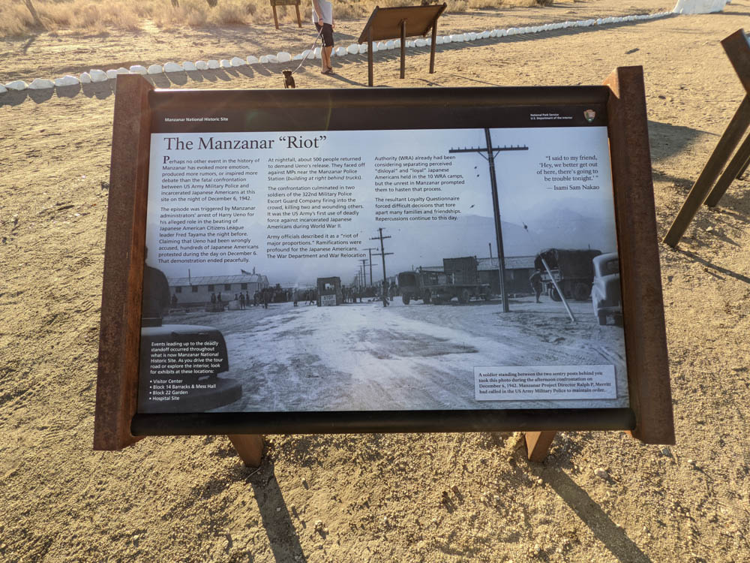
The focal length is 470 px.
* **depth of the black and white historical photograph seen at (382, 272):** 90 cm
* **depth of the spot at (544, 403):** 87 cm
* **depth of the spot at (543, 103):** 93 cm
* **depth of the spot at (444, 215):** 91 cm
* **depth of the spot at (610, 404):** 87 cm
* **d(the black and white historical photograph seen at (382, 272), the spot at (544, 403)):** 38 cm
